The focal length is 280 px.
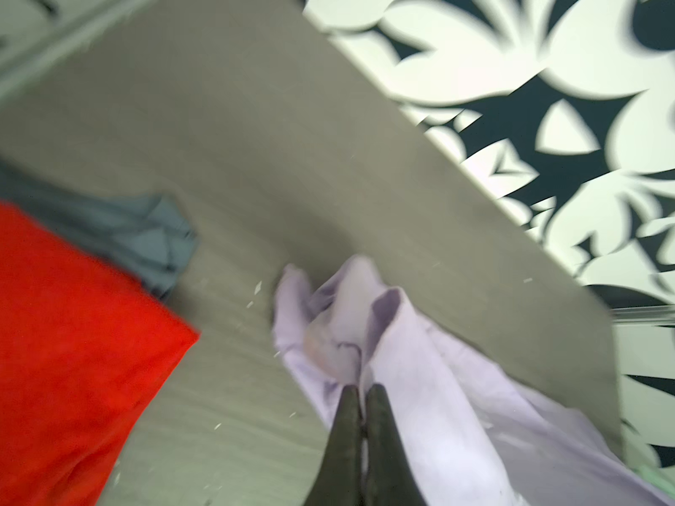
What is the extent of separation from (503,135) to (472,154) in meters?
0.065

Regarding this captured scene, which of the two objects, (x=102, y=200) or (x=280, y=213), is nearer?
(x=102, y=200)

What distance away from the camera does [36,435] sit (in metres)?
0.182

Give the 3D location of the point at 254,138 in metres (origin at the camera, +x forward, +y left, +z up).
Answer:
(0.346, 0.099, 0.131)

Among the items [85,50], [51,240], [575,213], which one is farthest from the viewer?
[575,213]

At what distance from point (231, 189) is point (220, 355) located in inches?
6.37

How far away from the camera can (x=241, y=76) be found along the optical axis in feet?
1.169

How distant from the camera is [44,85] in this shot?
10.41 inches

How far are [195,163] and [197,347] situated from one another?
0.174 metres

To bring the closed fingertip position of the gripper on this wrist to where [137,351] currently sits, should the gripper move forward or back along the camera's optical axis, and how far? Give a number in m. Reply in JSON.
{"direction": "forward", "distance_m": 0.127}

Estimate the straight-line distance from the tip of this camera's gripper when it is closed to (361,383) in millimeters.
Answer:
12

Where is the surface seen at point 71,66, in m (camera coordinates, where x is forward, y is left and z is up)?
(0.276, 0.244, 0.161)

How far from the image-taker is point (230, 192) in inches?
12.56

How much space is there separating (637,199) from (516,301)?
11.25 inches

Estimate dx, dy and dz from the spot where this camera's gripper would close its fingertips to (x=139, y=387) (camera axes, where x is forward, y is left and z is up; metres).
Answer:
(0.128, 0.151, -0.044)

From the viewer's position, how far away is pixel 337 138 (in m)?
0.406

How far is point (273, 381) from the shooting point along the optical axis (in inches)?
11.73

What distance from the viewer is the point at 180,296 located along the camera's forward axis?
0.278 meters

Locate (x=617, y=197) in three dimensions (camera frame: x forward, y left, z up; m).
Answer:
(0.494, -0.535, 0.100)

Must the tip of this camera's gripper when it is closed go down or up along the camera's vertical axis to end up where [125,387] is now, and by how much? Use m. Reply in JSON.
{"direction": "down", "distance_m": 0.041}

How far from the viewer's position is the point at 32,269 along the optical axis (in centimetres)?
19.1

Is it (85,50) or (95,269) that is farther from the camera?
(85,50)

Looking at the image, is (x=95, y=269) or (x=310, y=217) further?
(x=310, y=217)

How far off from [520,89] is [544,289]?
1.271 ft

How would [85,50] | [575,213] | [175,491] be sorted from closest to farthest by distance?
1. [175,491]
2. [85,50]
3. [575,213]

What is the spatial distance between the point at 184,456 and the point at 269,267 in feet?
0.554

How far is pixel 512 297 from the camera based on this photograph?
0.520m
